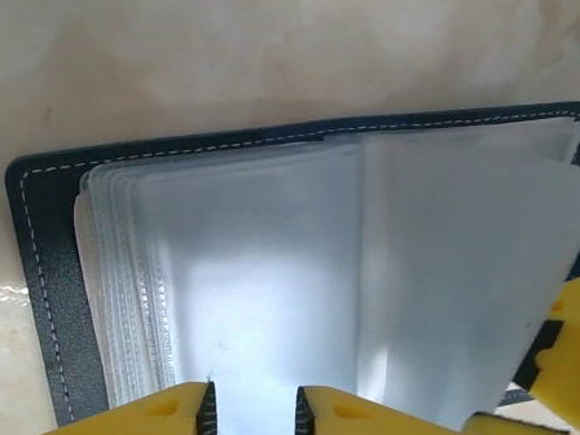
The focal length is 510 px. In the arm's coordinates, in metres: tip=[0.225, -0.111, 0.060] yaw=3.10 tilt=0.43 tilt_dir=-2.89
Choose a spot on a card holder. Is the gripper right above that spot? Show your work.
Card holder: at (48, 284)
Where the gripper would land: (187, 301)
Gap right in the picture: about -0.033 m
Gap up in the picture: about 0.012 m
Picture right, in the arm's axes = (cos(yaw), sin(yaw)) = (cos(3.10), sin(3.10)) = (-0.999, 0.042)
Picture up, in the arm's axes = (-sin(yaw), cos(yaw)) = (-0.042, -0.999)
Move = gap right * picture right + gap up * picture up = -0.033 * (-0.999, 0.042) + 0.012 * (-0.042, -0.999) = (0.032, -0.013) m
New position = tip + move = (0.225, -0.111) + (0.032, -0.013) = (0.257, -0.124) m
Distance to move = sqrt(0.032^2 + (-0.013)^2) = 0.035 m
Lined up (within 0.02 m)? 0.035 >= 0.02, so no
